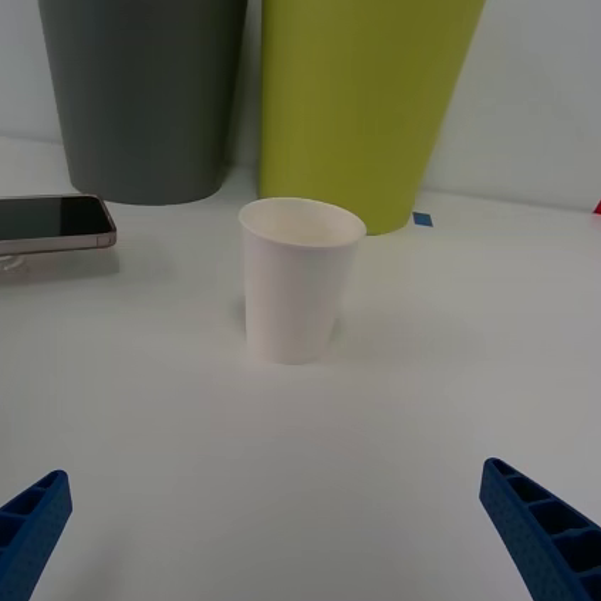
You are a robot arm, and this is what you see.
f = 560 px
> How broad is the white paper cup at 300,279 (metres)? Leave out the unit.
0.059
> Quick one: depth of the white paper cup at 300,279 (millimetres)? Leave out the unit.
295
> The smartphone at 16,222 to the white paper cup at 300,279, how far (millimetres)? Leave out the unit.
212
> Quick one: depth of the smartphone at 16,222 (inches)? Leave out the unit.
14.9
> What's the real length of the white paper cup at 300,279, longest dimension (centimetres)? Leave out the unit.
9.9
